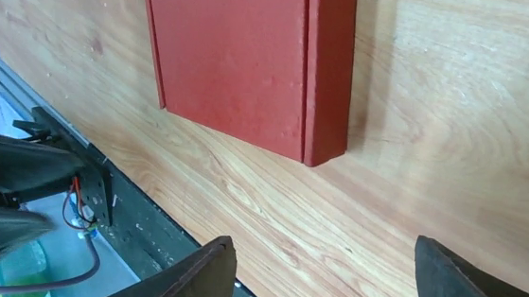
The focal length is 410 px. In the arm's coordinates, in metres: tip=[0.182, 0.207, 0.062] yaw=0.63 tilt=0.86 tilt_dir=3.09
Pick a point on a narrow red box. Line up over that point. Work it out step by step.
Narrow red box: pixel (252, 31)
Spot straight below the gripper: (390, 203)
Gap right in the picture ≈ -0.057 m
Gap up in the picture ≈ 0.073 m
Picture right, in the arm's axes = (cos(yaw), sin(yaw)) = (cos(0.63), sin(0.63)) = (0.808, 0.589)
Picture up, in the arm's axes = (-sin(yaw), cos(yaw)) = (-0.589, 0.808)
Move = gap right × picture right + gap up × picture up = -0.057 × (0.808, 0.589) + 0.073 × (-0.589, 0.808) = (-0.089, 0.025) m
Target = tip + move = (0.182, 0.207) + (-0.089, 0.025) = (0.093, 0.232) m
Distance to move = √((-0.089)² + 0.025²) = 0.092 m
Lined up before moving (within 0.02 m)? 0.092 ≥ 0.02, so no
